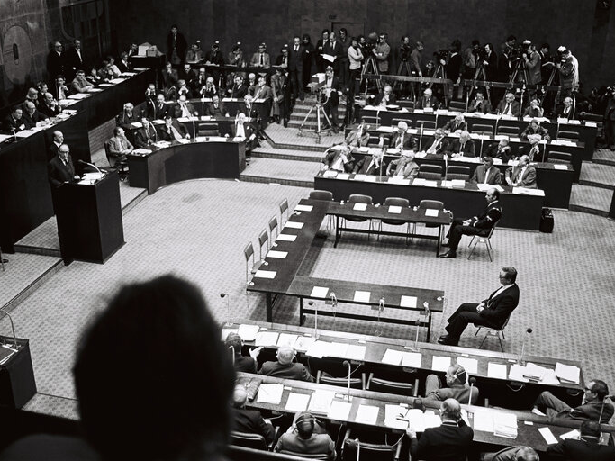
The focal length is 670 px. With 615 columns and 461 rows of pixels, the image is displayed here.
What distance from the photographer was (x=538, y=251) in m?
12.4

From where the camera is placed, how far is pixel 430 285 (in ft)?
36.1

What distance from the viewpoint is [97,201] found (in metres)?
10.9

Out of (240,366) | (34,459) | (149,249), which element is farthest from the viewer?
(149,249)

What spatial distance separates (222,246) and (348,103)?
7.91m

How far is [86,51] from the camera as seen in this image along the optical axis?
21.2 metres

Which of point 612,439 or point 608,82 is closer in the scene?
point 612,439

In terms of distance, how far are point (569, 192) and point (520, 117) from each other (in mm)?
3121

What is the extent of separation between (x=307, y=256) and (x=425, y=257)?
213 centimetres

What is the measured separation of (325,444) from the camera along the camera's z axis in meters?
6.12

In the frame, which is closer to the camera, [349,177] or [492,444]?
[492,444]

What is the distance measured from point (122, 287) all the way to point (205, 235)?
40.0 ft

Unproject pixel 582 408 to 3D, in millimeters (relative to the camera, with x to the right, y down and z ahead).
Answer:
(2746, 1778, 6749)

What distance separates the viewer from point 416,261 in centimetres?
1191

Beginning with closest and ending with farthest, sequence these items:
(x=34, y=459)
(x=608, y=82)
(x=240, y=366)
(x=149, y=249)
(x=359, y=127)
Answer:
1. (x=34, y=459)
2. (x=240, y=366)
3. (x=149, y=249)
4. (x=359, y=127)
5. (x=608, y=82)

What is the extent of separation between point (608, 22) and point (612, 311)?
13191mm

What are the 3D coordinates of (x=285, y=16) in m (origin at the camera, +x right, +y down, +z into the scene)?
(-0.72, -7.15, 22.48)

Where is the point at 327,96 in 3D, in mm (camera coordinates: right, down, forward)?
(537, -3629, 18255)

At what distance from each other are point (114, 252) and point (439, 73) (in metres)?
12.4

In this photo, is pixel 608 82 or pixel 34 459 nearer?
pixel 34 459

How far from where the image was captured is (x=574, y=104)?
16710 millimetres

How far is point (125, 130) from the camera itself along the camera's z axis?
15950mm

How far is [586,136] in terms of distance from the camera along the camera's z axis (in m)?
16.4
